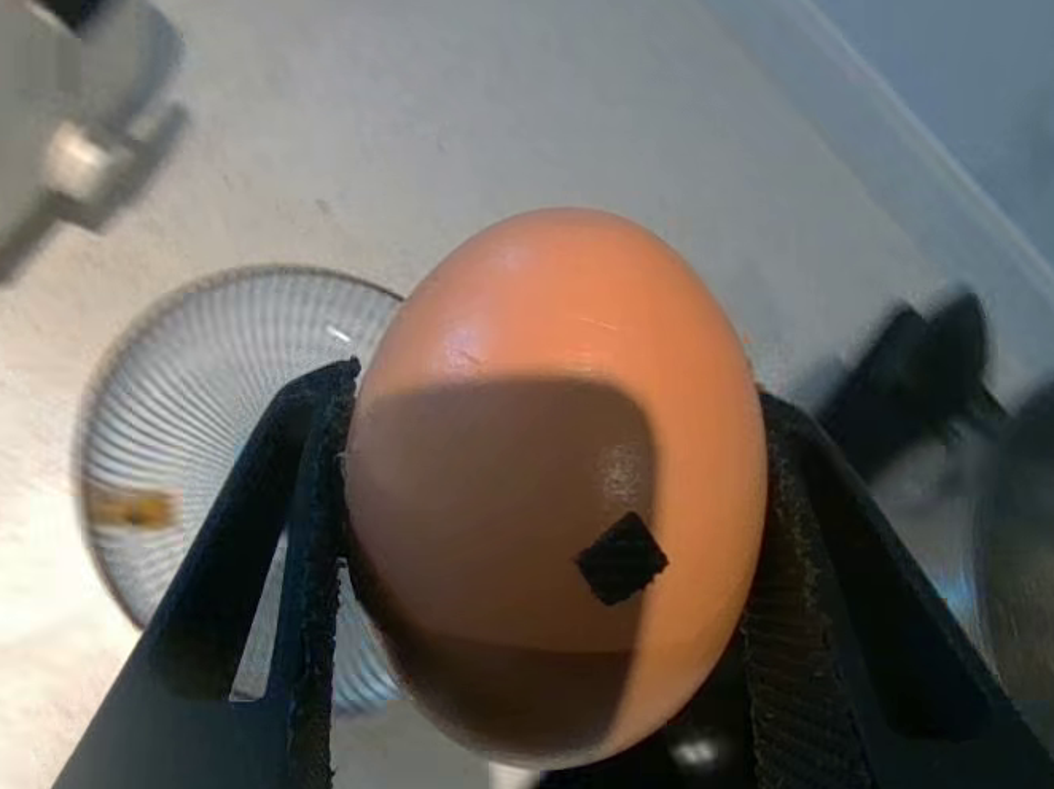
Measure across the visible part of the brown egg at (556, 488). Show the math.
Real span ≈ 4.5 cm
Edges: (348, 510), (765, 466)
Apparent span = √((765 - 348)² + (510 - 466)²) = 419 px
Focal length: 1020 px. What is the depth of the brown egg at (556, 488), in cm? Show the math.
Depth = focal length × real span / apparent span = 1020 × 4.5 / 419 = 11.0 cm
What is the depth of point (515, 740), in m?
0.11
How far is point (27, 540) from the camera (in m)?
0.36
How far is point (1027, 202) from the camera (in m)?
0.59
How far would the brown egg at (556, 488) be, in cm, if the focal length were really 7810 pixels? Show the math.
Depth = focal length × real span / apparent span = 7810 × 4.5 / 419 = 83.9 cm
